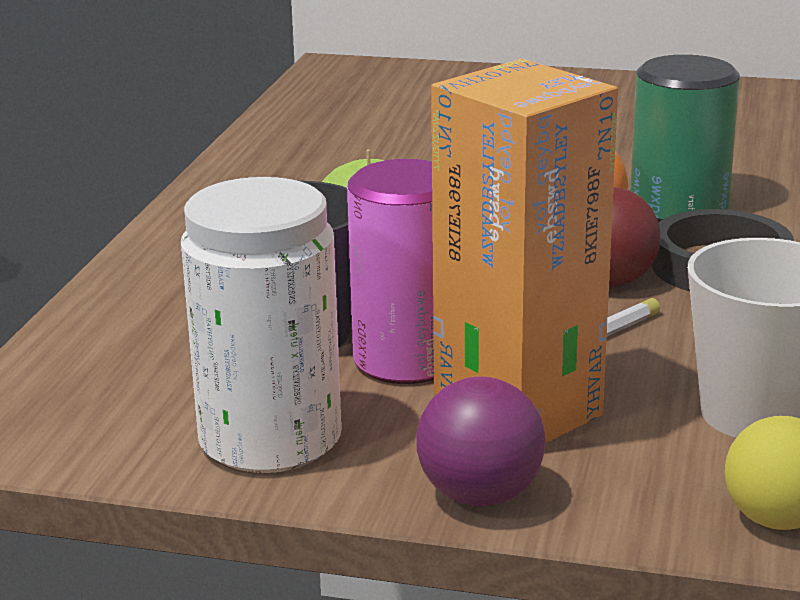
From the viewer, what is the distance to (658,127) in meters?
1.092

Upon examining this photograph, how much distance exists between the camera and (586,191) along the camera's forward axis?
31.40 inches

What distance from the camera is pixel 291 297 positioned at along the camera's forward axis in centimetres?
77.7

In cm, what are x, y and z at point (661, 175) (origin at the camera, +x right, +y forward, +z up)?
(19.0, 110.5, 9.1)

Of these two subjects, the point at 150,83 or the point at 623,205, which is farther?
the point at 150,83

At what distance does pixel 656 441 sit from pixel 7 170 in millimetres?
2522

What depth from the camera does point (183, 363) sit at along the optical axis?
0.939 meters

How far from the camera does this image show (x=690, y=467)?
82.1cm

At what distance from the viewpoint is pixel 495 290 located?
2.648 ft

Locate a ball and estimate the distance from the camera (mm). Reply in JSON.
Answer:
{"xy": [480, 441], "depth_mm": 753}

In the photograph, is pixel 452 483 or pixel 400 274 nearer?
pixel 452 483

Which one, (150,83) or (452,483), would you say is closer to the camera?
(452,483)

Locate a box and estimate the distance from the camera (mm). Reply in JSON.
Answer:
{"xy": [524, 234], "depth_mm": 776}

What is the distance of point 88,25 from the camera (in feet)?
13.610

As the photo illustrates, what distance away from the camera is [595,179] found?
79.9 cm

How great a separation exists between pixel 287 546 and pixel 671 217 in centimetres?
42.2

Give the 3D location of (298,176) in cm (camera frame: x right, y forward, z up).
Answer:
(-8.2, 122.4, 10.0)

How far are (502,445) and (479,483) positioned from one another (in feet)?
0.075

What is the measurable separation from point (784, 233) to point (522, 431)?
36.6 cm
